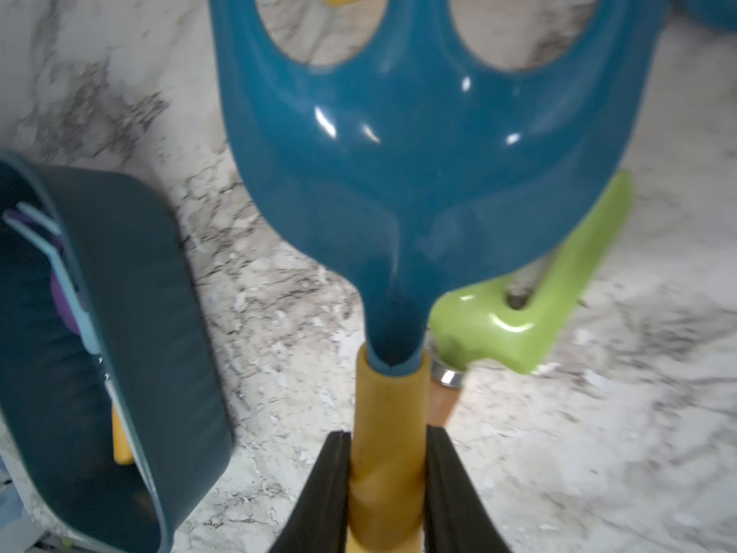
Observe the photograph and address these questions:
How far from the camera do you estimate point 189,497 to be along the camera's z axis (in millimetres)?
199

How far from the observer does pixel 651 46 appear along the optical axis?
0.105m

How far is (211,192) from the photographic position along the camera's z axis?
0.196 meters

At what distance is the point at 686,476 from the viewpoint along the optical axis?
13.1cm

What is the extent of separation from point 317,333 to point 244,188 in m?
0.092

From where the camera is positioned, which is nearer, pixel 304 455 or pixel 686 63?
pixel 686 63

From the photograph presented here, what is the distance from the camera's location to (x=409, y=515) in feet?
0.206

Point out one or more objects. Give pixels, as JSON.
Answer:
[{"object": "blue rake", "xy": [411, 166]}]

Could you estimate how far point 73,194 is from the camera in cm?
16.6

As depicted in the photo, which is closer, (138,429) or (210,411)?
(138,429)

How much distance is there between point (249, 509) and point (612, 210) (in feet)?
1.038

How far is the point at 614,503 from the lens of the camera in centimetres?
14.6

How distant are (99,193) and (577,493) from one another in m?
0.296

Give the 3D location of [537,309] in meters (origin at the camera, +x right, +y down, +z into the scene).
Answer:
(0.074, 0.013, 0.133)

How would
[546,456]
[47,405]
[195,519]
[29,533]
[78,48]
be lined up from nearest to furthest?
[546,456] → [78,48] → [47,405] → [195,519] → [29,533]

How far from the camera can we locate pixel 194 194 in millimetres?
202

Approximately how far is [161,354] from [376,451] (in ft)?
0.588

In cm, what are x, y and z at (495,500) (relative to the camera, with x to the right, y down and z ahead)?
(7.1, 11.6, 17.0)
